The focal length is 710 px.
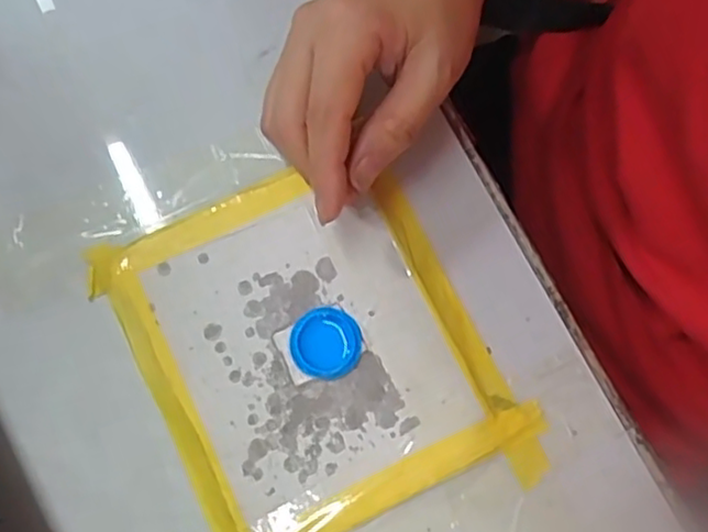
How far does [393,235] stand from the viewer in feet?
1.021

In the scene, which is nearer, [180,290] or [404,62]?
[404,62]

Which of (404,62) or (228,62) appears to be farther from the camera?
(228,62)

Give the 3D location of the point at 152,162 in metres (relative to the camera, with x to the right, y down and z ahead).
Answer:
(-0.092, -0.047, 0.321)

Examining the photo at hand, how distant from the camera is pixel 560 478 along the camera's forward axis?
28.8cm

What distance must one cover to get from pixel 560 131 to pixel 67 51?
0.911 ft

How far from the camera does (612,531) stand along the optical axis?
0.936 ft

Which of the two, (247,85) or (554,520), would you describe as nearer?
(554,520)

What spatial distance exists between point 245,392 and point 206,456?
3.0cm

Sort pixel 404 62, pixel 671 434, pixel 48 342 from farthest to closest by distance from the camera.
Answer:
pixel 671 434, pixel 48 342, pixel 404 62

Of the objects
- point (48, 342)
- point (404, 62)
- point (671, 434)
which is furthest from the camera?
point (671, 434)

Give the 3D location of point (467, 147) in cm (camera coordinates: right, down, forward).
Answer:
(5.3, -5.5, 32.9)

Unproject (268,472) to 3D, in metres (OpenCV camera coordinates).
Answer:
(-0.035, 0.084, 0.290)

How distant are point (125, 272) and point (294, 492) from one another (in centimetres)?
11.8

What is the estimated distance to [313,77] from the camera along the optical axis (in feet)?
0.889

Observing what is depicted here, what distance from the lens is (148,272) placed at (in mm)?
307

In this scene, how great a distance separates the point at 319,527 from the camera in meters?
0.283

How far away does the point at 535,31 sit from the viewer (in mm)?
457

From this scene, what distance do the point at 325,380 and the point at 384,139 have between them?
103 millimetres

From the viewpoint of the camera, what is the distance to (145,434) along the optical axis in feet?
0.982

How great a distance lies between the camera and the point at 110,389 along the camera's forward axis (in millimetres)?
303

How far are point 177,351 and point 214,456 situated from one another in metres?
0.047

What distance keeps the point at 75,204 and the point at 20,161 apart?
1.36 inches
